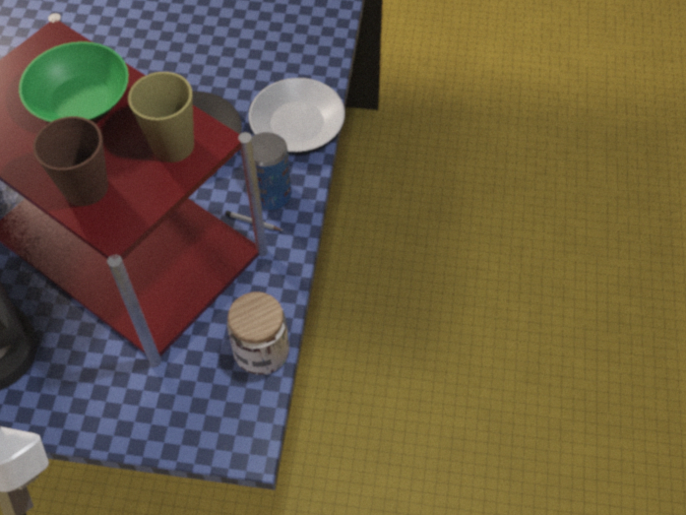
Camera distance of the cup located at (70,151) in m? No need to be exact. 1.2
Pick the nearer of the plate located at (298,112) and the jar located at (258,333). jar
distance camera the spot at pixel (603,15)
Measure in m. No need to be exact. 2.6
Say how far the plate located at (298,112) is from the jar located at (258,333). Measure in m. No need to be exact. 0.5
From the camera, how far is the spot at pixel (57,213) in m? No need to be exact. 1.2
